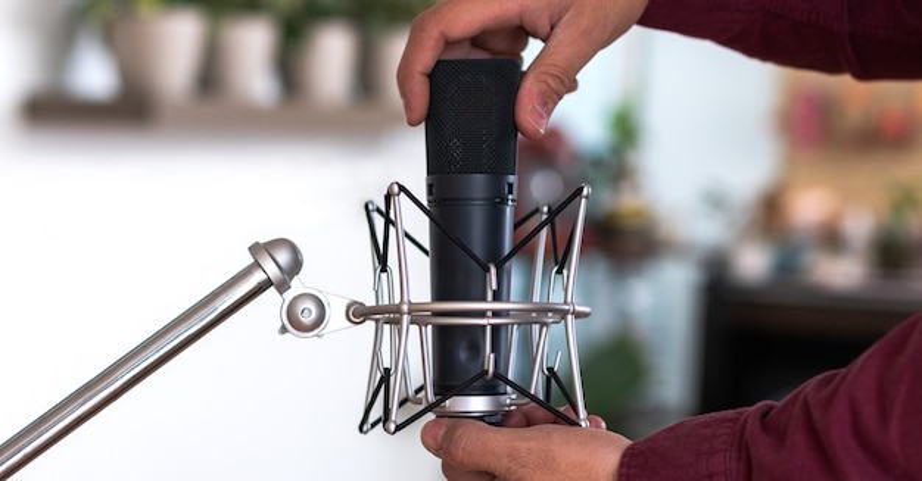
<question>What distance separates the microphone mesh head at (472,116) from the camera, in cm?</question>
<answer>approximately 112.4 centimetres</answer>
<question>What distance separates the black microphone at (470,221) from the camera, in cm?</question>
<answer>approximately 112.3 centimetres</answer>
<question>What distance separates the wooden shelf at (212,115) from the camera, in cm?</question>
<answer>approximately 254.6 centimetres</answer>
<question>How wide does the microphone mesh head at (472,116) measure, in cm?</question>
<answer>approximately 4.9 centimetres</answer>
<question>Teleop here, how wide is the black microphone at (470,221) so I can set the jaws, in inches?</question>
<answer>approximately 1.8 inches</answer>
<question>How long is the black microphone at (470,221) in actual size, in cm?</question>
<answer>approximately 20.2 centimetres</answer>
